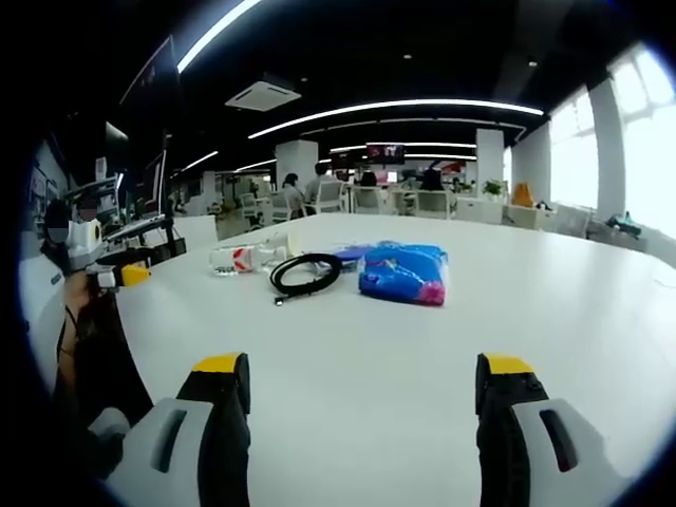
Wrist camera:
Q: Checking: how far is pixel (369, 329) from pixel (473, 208)? Give it in meters. A rough figure will do. Just the number.
A: 3.1
Q: Compute the depth of pixel (484, 251) in camera coordinates. Give it in meters. A rough figure will do. Just the number.
A: 0.6
Q: Identify the one closer to the camera: pixel (486, 115) or pixel (435, 277).
A: pixel (435, 277)
Q: Using depth, how far is pixel (486, 115) from pixel (287, 190)? Give it in meters. A rough figure will do. Just the number.
A: 4.3
Q: What's the distance to pixel (369, 329) from the camera position? Give it in meters. A rough figure will do. Just the number.
A: 0.3
Q: Farther one, pixel (473, 208) or pixel (287, 190)?
A: pixel (287, 190)
Q: Let me know the depth of pixel (377, 90). Give it in meters. A rough figure will do. Just the number.
A: 3.2
Q: Based on this photo, what's the distance between pixel (377, 90) and pixel (435, 277)? Give it in meters. A rough figure will do. Just the number.
A: 4.2
